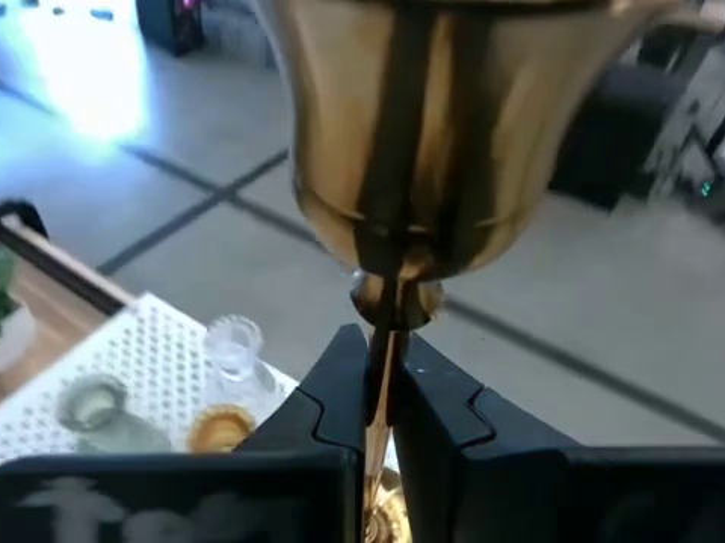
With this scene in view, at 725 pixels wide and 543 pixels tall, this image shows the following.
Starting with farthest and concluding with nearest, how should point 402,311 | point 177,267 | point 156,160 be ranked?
point 156,160 > point 177,267 > point 402,311

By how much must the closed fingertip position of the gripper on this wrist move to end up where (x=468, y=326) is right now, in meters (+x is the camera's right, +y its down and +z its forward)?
(0.380, 0.183, 1.705)

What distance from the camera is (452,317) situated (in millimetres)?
1835

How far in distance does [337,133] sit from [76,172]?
2.536m

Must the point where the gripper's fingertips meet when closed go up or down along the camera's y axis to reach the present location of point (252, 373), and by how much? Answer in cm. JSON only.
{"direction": "down", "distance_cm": 5.1}

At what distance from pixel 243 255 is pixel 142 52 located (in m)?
2.163

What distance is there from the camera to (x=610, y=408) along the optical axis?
64.22 inches

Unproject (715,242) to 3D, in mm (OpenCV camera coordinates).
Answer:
(1655, -139, 2372)

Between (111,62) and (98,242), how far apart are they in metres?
1.792

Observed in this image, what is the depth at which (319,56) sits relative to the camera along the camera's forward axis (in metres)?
0.063

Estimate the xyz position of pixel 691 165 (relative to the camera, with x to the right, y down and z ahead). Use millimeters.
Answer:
(1765, -574, 2708)

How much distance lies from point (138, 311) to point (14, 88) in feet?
10.097

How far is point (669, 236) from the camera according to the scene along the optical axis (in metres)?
2.374

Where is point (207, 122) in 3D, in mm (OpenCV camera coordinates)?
(-856, -820, 2650)

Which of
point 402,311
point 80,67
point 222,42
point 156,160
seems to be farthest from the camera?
point 222,42

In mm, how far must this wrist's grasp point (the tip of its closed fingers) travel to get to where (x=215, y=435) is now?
199

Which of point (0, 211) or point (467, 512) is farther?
point (0, 211)

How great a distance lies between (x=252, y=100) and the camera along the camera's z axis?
290.0 cm

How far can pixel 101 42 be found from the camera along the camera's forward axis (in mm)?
3257

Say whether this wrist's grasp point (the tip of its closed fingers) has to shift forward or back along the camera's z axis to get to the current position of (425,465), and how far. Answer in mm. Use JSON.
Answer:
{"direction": "back", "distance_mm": 34}

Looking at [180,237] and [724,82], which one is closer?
[180,237]

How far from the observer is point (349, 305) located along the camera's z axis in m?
1.815

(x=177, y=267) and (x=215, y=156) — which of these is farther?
(x=215, y=156)

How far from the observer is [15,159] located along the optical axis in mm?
2207

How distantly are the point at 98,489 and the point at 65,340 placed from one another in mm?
634

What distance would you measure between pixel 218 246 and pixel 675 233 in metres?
2.124

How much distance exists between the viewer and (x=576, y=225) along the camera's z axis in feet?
7.717
